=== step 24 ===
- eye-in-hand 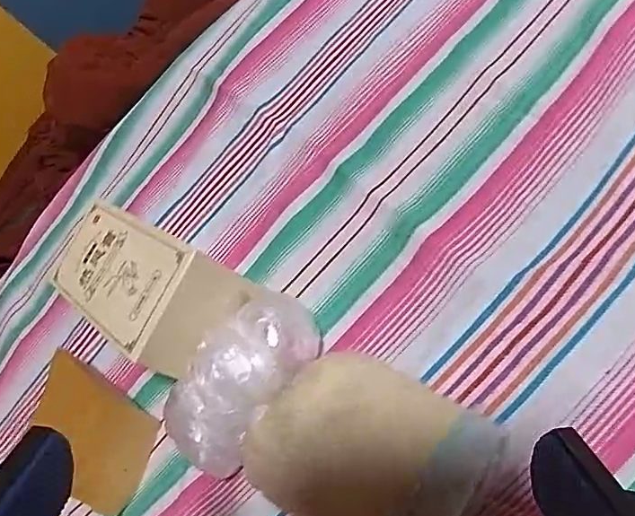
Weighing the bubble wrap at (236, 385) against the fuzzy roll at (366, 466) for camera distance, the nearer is the fuzzy roll.
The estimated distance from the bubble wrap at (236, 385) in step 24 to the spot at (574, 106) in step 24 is 17.0 cm.
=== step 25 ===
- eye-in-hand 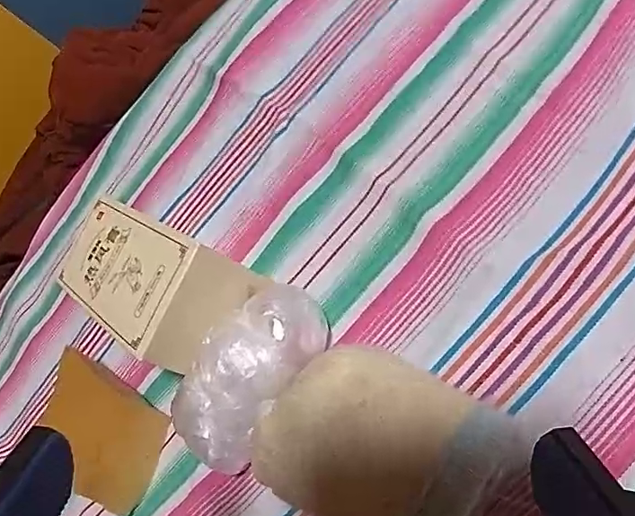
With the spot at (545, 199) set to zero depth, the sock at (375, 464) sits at -4.6 cm.
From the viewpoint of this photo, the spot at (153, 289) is 20.8 cm away.
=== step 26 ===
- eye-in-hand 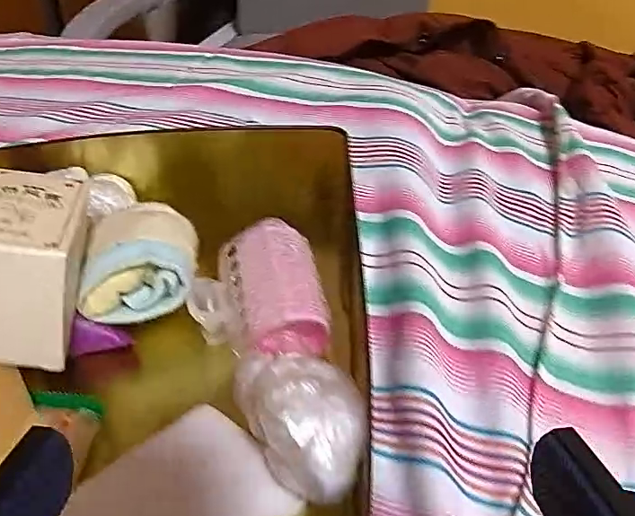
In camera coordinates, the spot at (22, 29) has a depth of 104.5 cm.
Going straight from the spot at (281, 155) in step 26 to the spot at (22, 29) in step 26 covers 107.6 cm.
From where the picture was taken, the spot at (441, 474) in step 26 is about 20.1 cm away.
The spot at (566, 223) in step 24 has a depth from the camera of 18.4 cm.
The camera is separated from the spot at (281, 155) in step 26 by 31.4 cm.
